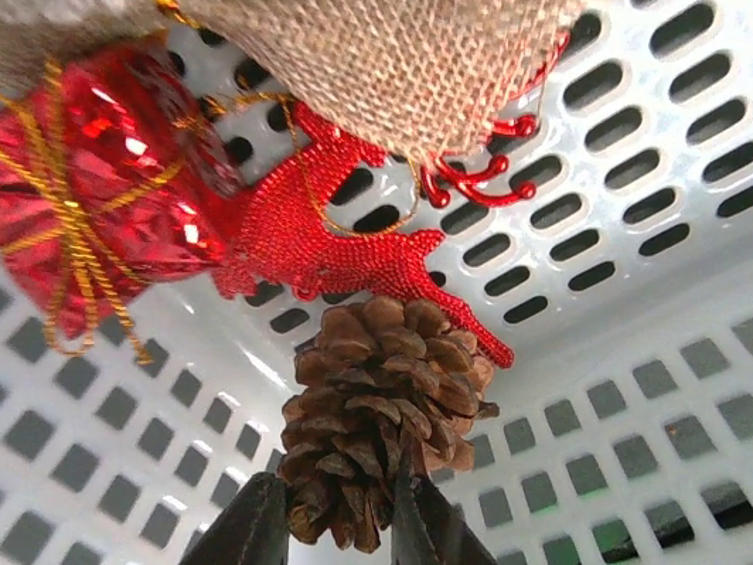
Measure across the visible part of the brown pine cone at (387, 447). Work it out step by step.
True span ≈ 4.3 cm
Endpoints: (381, 528), (398, 302)
Span in pixels = √((398 − 381)² + (528 − 302)²) = 227 px
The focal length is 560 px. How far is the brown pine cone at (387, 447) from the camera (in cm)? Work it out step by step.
Distance from the camera = focal length × true span ÷ span in pixels = 560 × 4.3 ÷ 227 = 10.6 cm
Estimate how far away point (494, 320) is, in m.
0.129
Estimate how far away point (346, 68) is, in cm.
8.7
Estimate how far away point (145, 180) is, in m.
0.078
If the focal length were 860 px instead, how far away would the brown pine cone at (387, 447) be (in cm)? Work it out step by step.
Distance from the camera = focal length × true span ÷ span in pixels = 860 × 4.3 ÷ 227 = 16.3 cm
